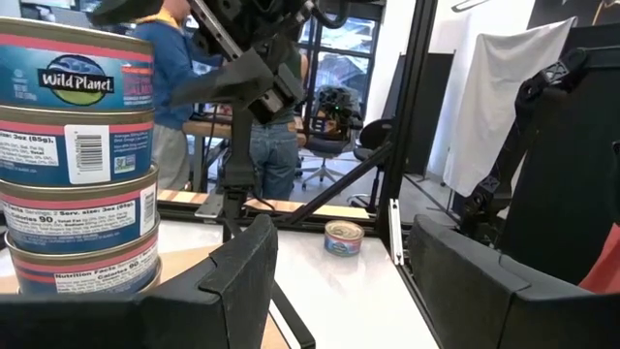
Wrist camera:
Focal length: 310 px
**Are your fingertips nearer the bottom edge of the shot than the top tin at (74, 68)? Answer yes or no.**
yes

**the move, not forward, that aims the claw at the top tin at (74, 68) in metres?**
left: 0.130 m and up: 0.054 m

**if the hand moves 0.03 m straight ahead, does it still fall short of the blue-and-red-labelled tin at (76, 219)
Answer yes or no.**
yes

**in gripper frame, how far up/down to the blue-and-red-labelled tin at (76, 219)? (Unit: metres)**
down: 0.027 m

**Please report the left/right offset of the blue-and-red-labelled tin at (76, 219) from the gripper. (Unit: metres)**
left: 0.146 m

